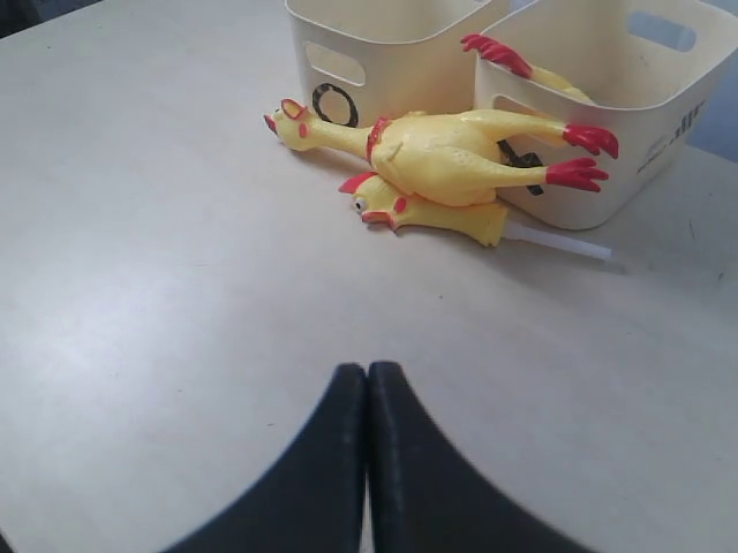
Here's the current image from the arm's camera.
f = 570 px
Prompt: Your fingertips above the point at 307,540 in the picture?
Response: Yes.

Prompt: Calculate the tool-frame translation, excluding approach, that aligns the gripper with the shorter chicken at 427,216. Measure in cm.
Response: The gripper should go 6 centimetres right and 8 centimetres down.

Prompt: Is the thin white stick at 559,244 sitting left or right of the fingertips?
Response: Right, that's it.

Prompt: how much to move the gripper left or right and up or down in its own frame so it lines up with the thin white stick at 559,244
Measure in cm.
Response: Shift 18 centimetres right and 10 centimetres down.

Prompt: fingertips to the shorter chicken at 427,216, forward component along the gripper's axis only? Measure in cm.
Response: 42 centimetres more.

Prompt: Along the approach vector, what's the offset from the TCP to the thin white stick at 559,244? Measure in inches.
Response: 15 inches ahead.

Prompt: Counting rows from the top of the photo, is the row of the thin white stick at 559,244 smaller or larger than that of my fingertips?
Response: The row number is smaller for the thin white stick at 559,244.

